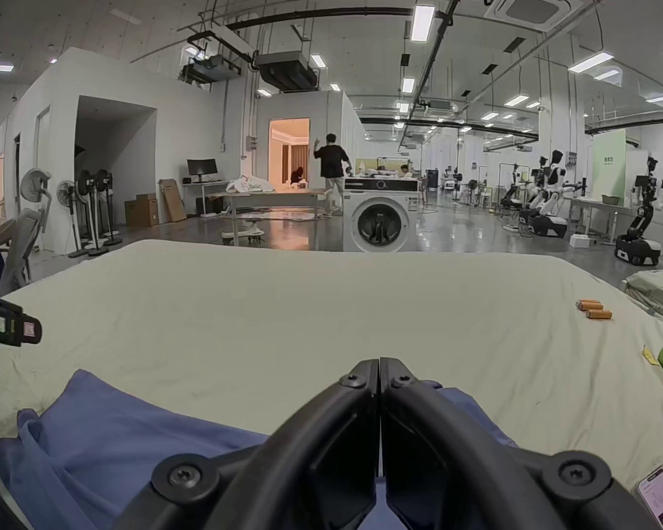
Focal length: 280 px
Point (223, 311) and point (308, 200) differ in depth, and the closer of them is point (223, 311).
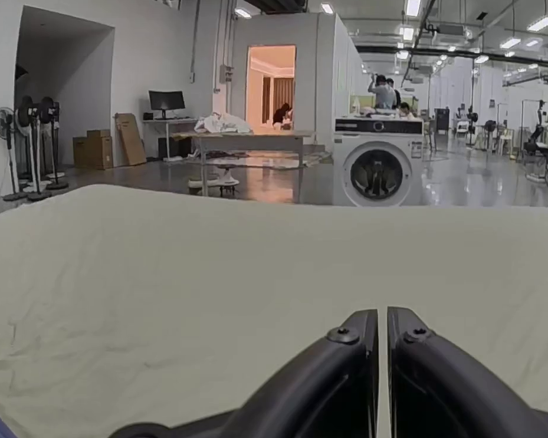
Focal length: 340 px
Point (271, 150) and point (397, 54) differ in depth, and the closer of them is point (271, 150).
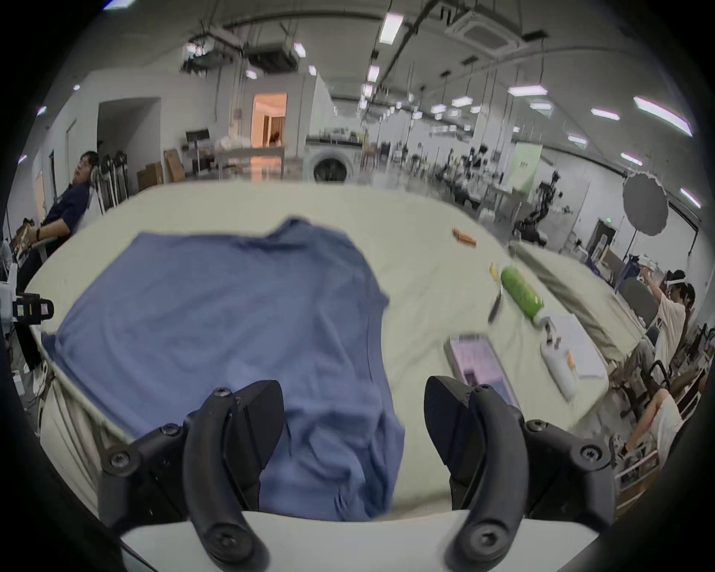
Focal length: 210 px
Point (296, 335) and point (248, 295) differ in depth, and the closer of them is point (296, 335).
